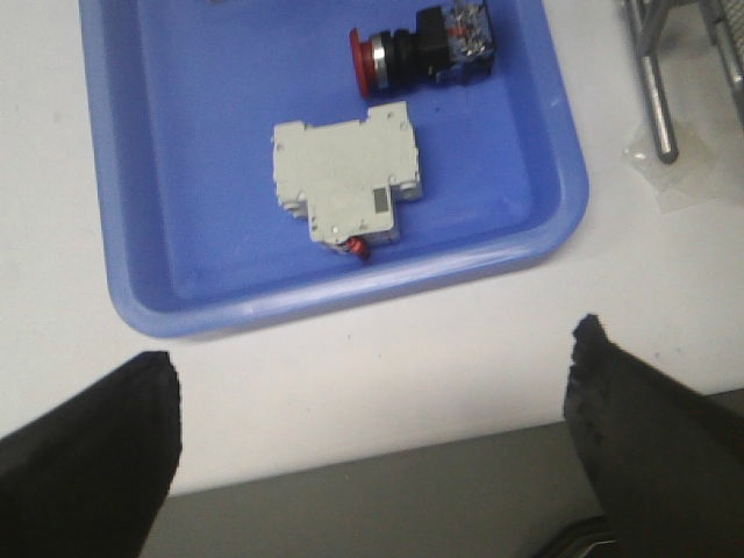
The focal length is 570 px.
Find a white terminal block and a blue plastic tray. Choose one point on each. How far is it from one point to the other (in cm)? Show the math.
White terminal block: pixel (342, 174), depth ≈ 29.7 cm
Blue plastic tray: pixel (194, 78), depth ≈ 36.2 cm
Offset in the image plane ≈ 11.9 cm
Depth offset = 36.2 - 29.7 = 6.5 cm
Straight-line distance = √(offset in the image plane² + depth offset²) = √(11.9² + 6.5²) = 13.6 cm
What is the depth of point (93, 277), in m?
0.353
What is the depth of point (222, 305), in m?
0.305
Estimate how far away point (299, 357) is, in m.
0.324
